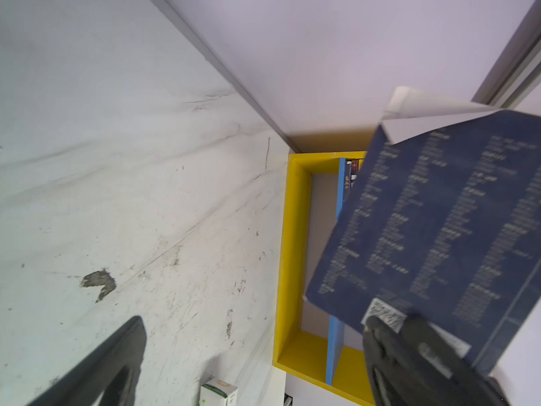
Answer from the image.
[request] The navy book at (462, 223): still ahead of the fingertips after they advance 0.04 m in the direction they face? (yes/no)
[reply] Yes.
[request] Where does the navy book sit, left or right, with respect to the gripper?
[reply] right
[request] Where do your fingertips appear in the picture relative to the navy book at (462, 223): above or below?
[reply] Below.
